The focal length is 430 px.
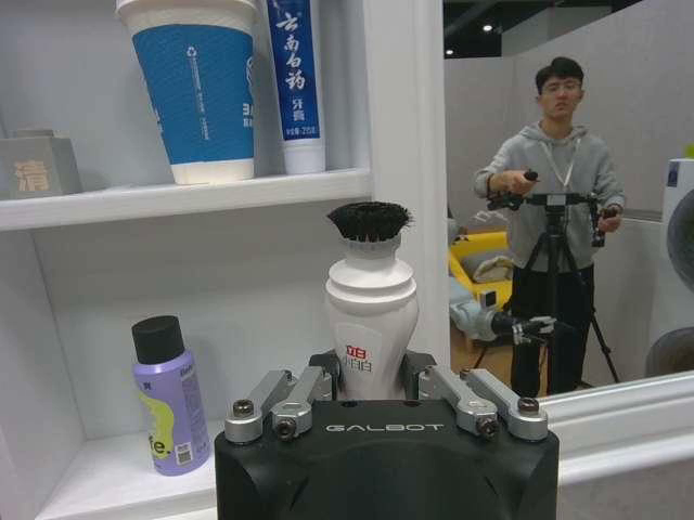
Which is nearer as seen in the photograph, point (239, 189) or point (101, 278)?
point (239, 189)

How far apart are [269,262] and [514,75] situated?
12.193ft

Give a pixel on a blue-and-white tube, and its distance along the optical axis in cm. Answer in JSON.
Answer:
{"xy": [295, 81], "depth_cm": 29.3}

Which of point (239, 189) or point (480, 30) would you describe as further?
point (480, 30)

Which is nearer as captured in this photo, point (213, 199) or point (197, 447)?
point (213, 199)

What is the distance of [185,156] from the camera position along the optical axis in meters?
0.276

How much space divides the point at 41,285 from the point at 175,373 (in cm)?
12.8

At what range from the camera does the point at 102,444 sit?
370mm

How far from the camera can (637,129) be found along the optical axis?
2.354 meters

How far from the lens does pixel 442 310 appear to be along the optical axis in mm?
283

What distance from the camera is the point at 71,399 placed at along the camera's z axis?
35.3cm

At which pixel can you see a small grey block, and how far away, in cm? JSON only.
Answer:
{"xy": [40, 163], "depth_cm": 28.9}

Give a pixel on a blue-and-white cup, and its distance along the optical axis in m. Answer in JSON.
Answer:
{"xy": [201, 86], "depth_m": 0.257}

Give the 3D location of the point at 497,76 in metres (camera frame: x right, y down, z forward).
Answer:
(1.189, -1.512, 3.394)

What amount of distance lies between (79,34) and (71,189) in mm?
106

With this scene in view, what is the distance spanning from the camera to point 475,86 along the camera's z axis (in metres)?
3.339

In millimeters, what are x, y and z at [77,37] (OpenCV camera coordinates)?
(-187, -157, 292)

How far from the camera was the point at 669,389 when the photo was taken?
347 mm

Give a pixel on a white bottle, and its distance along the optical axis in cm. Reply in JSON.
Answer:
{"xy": [371, 314], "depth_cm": 17.6}

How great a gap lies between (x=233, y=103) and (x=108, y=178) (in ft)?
0.410

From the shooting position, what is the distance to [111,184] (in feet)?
1.055

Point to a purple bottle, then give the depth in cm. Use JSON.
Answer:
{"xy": [168, 393], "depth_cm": 31.3}
